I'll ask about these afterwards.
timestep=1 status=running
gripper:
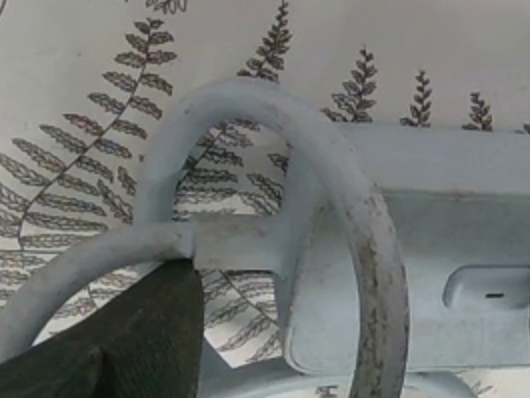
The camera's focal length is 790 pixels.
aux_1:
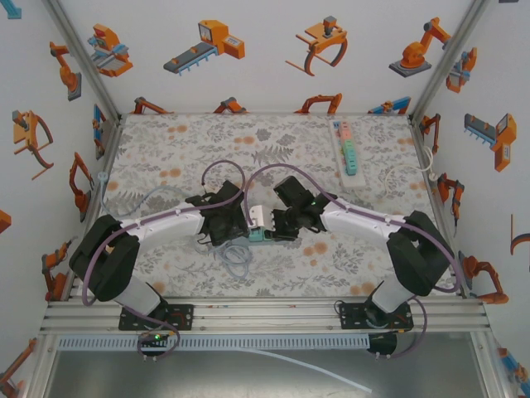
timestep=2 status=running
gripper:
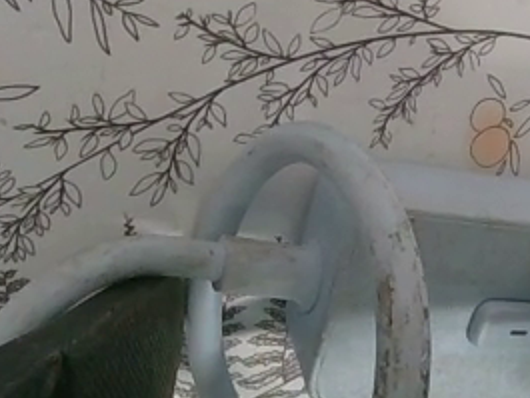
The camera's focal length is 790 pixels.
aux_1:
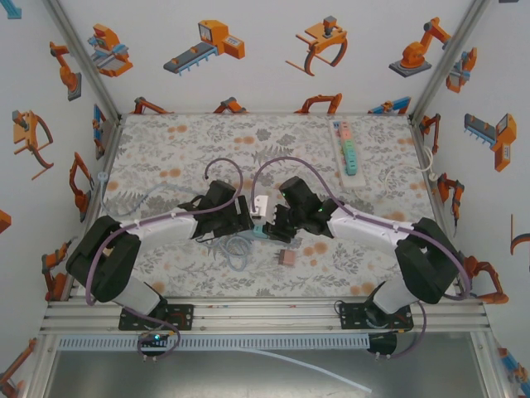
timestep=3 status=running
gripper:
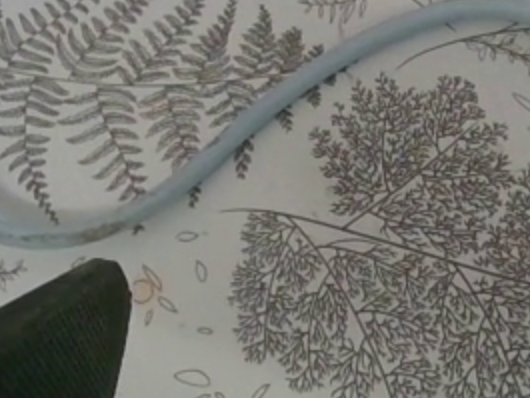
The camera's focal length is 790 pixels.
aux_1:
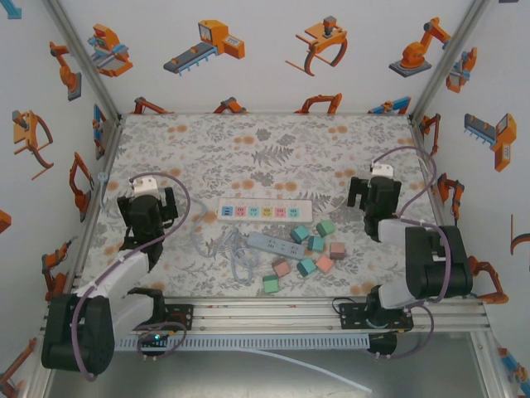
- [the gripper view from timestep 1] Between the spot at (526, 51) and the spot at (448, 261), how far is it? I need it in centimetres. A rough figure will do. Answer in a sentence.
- It's about 5 centimetres.
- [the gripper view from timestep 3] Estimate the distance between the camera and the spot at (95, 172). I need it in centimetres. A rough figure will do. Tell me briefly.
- 27 centimetres.
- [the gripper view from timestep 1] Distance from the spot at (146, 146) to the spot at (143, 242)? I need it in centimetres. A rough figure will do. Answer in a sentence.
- It's about 2 centimetres.
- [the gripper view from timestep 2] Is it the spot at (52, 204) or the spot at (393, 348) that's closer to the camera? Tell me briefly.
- The spot at (393, 348).
